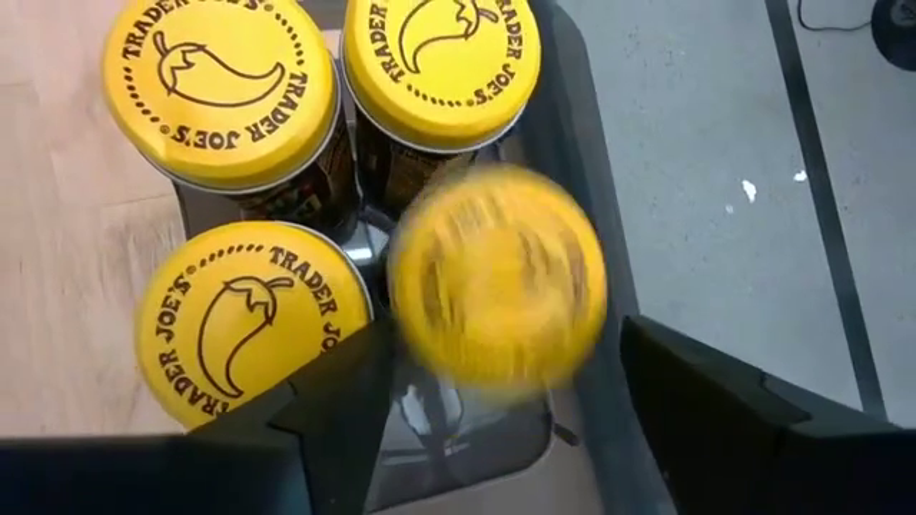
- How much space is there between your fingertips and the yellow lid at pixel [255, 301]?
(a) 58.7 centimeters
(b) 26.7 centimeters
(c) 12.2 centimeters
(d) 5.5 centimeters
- d
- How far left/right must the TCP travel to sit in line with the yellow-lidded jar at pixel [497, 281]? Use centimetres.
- Left 0.3 centimeters
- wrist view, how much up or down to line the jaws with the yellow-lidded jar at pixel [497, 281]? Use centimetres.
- Up 1.6 centimeters
